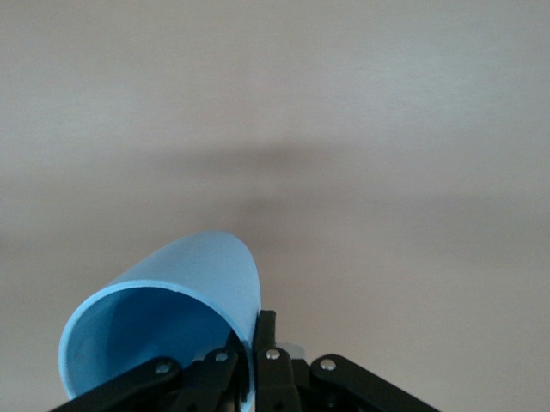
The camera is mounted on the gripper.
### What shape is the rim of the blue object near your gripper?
The rim is round.

### What's the range from the camera to point (x=485, y=339)? Tell me briefly.
40 cm or so.

### how far away is the cup at (x=162, y=317) from the camera in this shot
Answer in a sentence.
The cup at (x=162, y=317) sits about 18 cm away.

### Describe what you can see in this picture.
A light blue cup lies tipped on its side at the black gripper fingers, in front of a plain, greyish-beige surface.

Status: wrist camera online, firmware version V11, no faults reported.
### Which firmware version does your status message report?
Version V11

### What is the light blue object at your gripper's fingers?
It looks like a plastic cup.

